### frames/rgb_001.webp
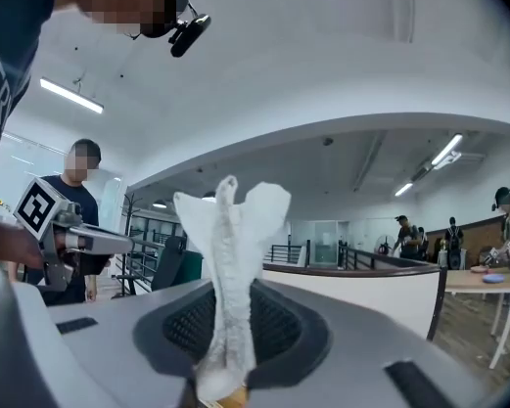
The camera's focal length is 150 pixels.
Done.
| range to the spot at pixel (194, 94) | 2.26 meters |
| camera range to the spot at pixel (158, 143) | 2.39 meters |
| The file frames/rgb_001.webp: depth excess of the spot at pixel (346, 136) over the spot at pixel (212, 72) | 0.88 meters |
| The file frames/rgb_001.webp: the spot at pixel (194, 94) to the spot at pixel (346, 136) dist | 3.17 meters |
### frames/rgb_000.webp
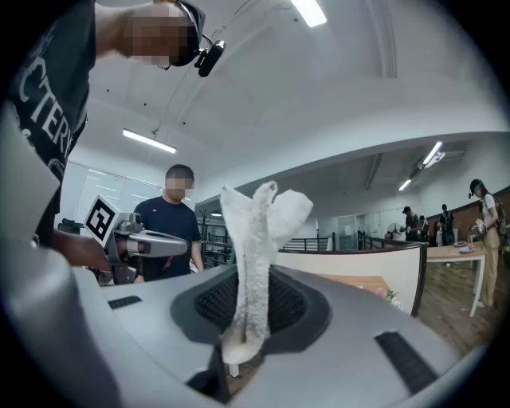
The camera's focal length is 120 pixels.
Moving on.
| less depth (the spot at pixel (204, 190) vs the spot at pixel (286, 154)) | the spot at pixel (286, 154) |
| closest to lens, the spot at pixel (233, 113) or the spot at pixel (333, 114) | the spot at pixel (333, 114) |
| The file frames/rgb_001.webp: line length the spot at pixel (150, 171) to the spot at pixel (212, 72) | 2.06 meters |
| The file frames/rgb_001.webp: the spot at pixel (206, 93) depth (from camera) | 2.04 meters |
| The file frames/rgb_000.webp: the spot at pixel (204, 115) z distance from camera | 2.32 meters |
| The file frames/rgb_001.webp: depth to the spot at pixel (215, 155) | 1.69 meters |
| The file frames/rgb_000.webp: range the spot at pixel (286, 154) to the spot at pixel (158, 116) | 3.17 meters |
